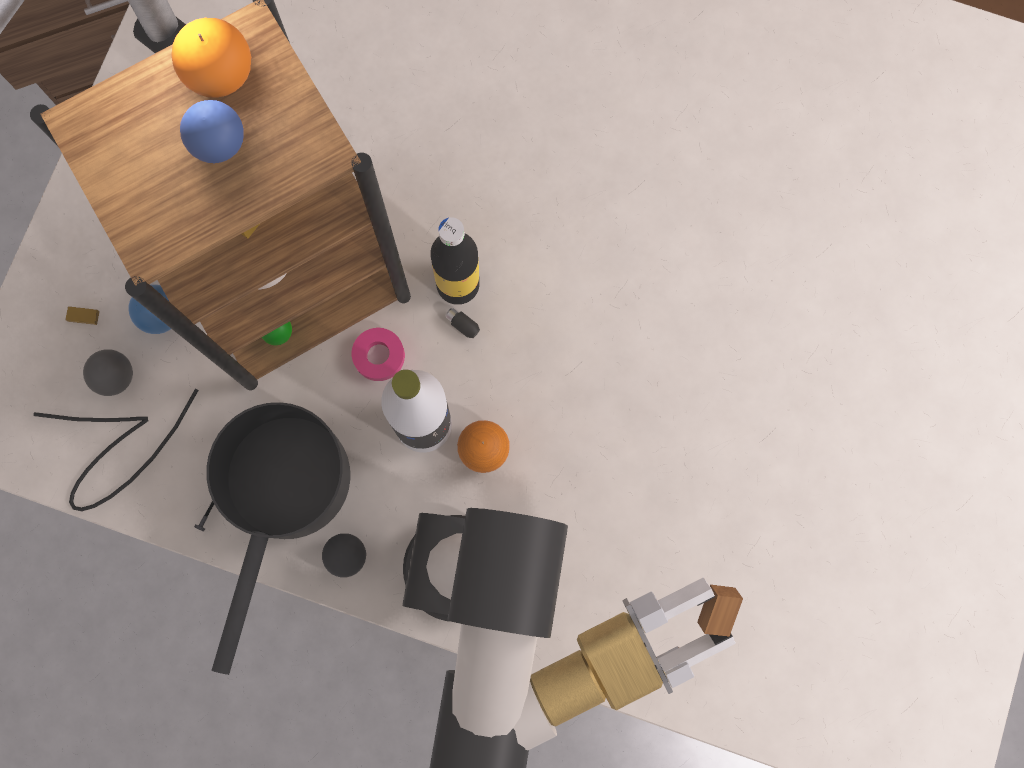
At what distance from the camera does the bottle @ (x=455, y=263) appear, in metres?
1.3m
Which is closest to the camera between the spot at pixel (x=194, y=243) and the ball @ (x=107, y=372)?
the spot at pixel (x=194, y=243)
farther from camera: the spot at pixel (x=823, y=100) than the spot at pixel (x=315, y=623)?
no
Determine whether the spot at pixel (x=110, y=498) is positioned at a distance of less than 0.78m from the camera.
no
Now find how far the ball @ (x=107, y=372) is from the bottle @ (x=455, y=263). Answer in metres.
0.5m
